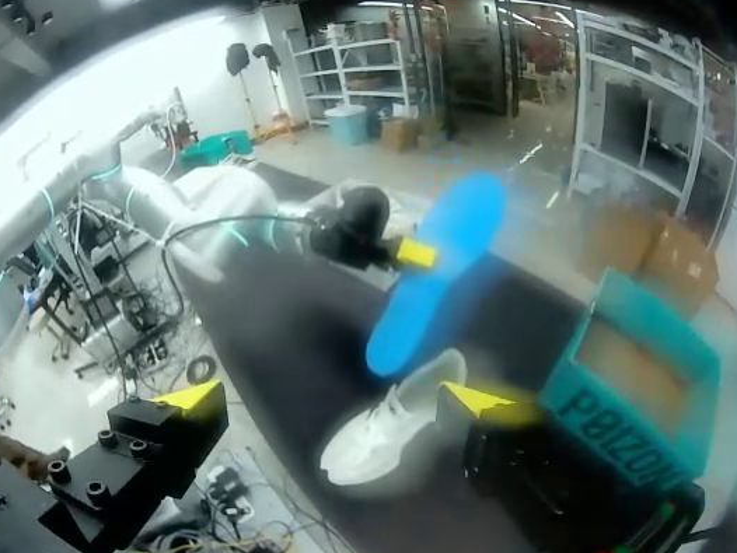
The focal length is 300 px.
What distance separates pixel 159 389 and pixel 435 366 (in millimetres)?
1693

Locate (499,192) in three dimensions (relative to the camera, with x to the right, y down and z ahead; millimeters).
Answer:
(147, -92, 296)

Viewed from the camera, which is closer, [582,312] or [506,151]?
[582,312]

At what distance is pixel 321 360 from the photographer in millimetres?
594

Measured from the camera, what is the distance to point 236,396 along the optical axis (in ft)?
4.304

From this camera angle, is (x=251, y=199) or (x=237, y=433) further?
(x=237, y=433)

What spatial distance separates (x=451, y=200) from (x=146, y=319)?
219.4 centimetres

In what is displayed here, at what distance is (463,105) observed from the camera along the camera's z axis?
451.4cm

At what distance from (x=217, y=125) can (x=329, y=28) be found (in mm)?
2268

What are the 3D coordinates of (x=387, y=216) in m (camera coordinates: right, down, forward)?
(0.028, -0.087, 0.425)

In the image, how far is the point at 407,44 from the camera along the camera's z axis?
8.241 ft

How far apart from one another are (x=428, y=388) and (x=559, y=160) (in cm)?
382.2

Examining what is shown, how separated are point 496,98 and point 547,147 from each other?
161.3cm

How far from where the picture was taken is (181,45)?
2.608 m

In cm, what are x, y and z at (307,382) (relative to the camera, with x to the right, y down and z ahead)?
(-11.9, 21.4, 55.8)

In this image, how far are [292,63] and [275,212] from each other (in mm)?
5176

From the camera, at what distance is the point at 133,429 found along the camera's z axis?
0.196 feet

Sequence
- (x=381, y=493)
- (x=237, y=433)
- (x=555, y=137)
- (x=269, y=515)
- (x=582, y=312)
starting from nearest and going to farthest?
(x=381, y=493) < (x=582, y=312) < (x=269, y=515) < (x=237, y=433) < (x=555, y=137)

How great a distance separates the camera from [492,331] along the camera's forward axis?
0.597m

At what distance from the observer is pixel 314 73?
3968 mm

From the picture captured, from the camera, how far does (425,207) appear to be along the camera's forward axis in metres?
0.811

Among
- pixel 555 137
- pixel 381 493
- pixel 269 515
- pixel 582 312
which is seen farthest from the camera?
pixel 555 137

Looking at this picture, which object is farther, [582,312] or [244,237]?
[582,312]
